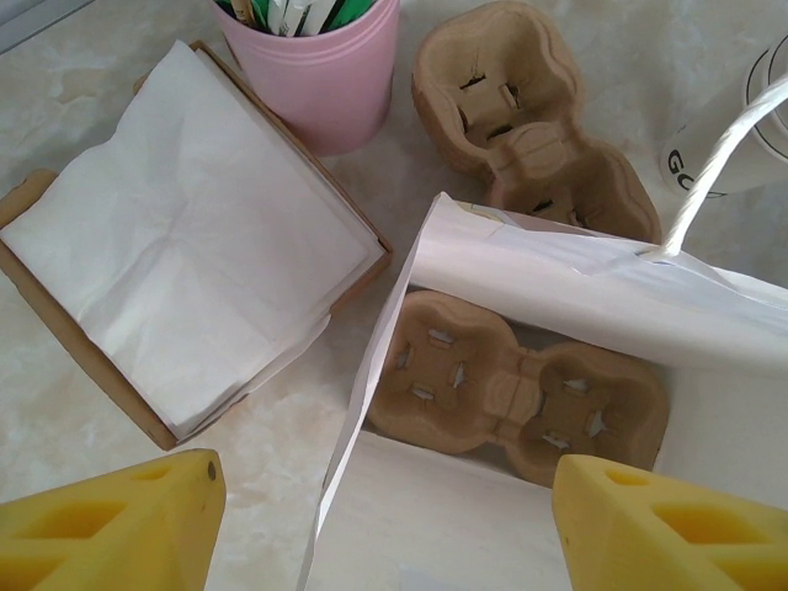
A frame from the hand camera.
State whether the napkin box seen at (22, 197) lies to the right or left of the brown cup carrier seen at (461, 388) as seen in the image.
Answer: Left.
Can you tell me whether moving the gripper 33cm forward would bring its fingertips beyond the brown cup carrier seen at (461, 388)?
Answer: Yes.
From what you can see on screen, is the napkin box seen at (22, 197) up or down from the brown cup carrier seen at (461, 388)?
Answer: Up.
